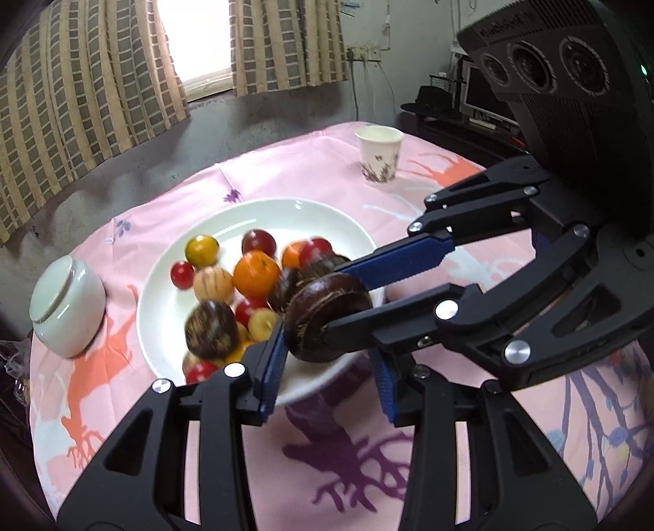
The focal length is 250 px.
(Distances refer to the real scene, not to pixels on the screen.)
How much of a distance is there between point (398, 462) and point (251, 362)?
0.14 meters

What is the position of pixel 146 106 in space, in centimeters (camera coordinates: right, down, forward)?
(-52.7, -44.5, 49.0)

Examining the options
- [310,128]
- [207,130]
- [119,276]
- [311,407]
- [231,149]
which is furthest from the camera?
[310,128]

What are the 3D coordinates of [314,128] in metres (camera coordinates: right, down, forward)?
(-0.055, -0.575, 0.998)

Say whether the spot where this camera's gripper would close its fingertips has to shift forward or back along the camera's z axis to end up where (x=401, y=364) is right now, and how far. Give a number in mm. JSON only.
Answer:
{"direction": "back", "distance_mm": 45}

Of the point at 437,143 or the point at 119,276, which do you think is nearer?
the point at 119,276

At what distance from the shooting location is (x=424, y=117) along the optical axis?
1093 mm

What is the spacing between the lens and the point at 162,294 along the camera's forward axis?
0.23m

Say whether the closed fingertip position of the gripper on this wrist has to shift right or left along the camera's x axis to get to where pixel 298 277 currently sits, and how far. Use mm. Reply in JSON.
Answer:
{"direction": "left", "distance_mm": 23}

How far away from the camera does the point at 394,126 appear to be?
122.5cm

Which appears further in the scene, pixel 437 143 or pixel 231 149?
pixel 437 143

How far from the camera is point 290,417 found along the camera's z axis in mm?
162

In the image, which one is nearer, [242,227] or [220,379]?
[220,379]

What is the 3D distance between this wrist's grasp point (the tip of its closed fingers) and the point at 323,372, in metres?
0.06

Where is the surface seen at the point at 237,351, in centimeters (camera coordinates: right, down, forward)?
(-6.4, 6.6, 16.2)

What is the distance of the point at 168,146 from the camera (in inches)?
27.07

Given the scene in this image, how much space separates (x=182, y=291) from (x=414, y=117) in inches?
53.75

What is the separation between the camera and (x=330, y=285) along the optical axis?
0.10 m

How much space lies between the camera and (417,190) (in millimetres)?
361

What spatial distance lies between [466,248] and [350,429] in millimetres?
239

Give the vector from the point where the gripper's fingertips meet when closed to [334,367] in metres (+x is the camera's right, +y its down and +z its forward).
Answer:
(0.006, 0.040, 0.030)

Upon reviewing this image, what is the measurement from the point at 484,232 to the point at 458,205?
0.061 ft

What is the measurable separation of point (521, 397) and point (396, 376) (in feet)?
0.60

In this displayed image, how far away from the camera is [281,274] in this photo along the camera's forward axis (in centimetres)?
20.3

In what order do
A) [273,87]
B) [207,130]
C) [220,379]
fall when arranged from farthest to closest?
[207,130]
[273,87]
[220,379]

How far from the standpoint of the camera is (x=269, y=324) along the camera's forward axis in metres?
0.18

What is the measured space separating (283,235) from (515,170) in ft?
0.83
